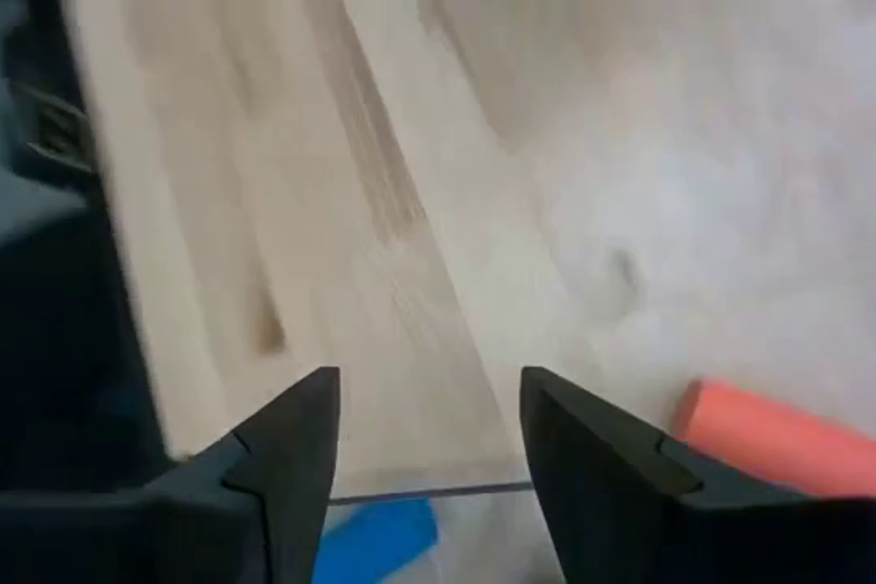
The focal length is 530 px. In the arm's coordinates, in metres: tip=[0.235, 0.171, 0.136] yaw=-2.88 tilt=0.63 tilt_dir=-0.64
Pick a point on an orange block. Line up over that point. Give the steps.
Orange block: pixel (774, 438)
Where the gripper would land: (534, 373)
Gap right in the image ≈ 0.086 m
Gap up in the image ≈ -0.022 m
Image right, in the arm's axes = (cos(yaw), sin(yaw)) = (cos(-2.88), sin(-2.88)) = (-0.966, -0.259)
Image up, in the arm's axes = (-sin(yaw), cos(yaw)) = (0.259, -0.966)
Move = gap right × image right + gap up × image up = 0.086 × (-0.966, -0.259) + (-0.022) × (0.259, -0.966) = (-0.089, -0.001) m
Goal = tip + move = (0.235, 0.171) + (-0.089, -0.001) = (0.146, 0.170) m
Length of the move = √((-0.089)² + (-0.001)²) = 0.089 m
Lined up already (within 0.02 m)? 0.089 ≥ 0.02, so no
